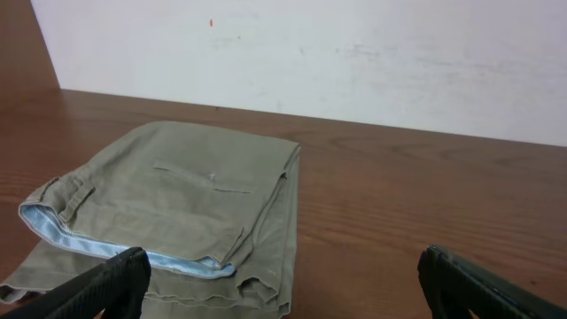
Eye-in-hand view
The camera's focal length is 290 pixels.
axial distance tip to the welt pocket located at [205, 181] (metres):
0.23
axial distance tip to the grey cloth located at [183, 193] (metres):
0.20
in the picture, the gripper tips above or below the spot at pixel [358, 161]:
below
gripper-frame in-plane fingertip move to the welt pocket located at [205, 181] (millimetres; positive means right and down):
-97, 105
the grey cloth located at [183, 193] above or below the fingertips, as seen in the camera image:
above
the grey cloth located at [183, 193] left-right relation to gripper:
left
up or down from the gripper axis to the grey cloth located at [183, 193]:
down
